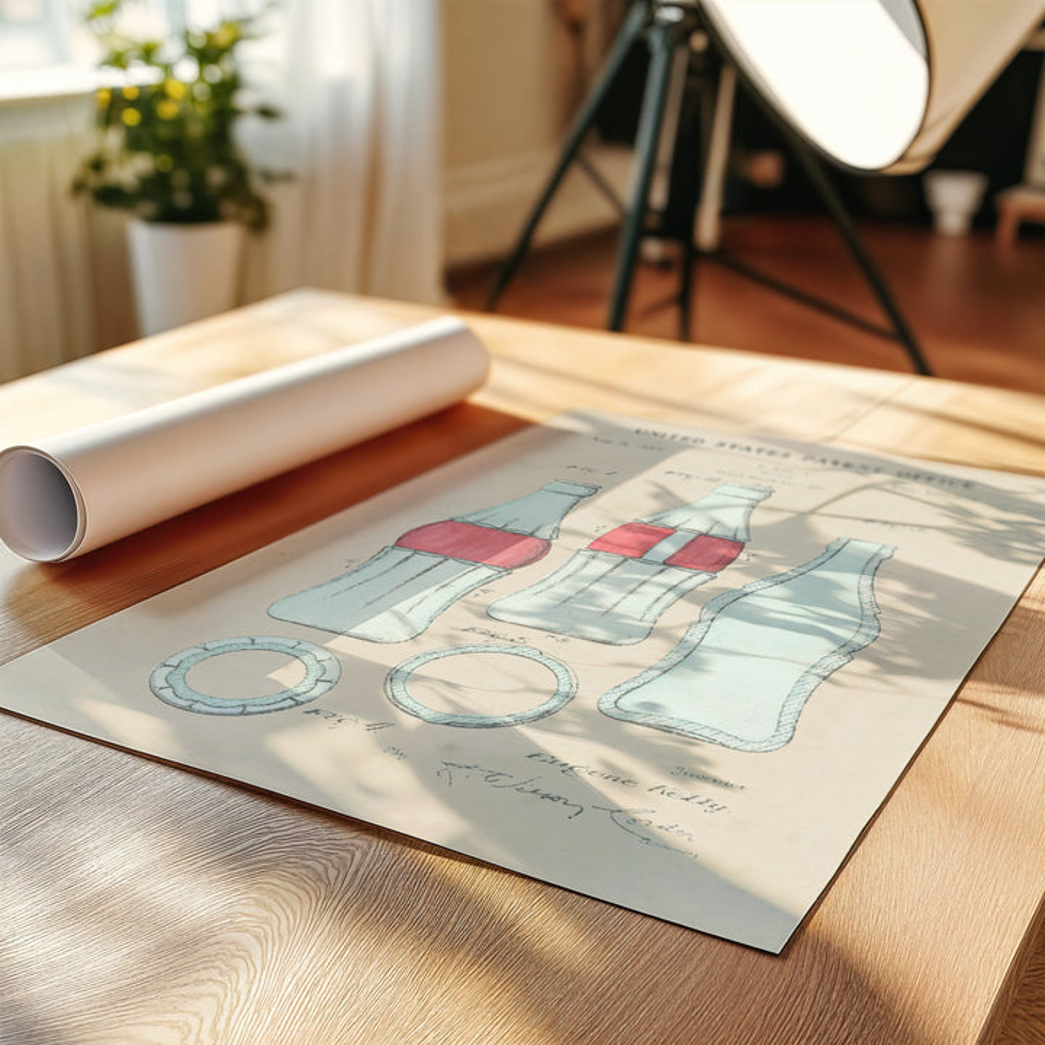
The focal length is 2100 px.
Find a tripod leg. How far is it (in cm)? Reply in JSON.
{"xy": [645, 158], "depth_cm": 436.6}
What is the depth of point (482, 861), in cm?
206.5
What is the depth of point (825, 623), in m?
2.484
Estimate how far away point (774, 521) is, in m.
2.785
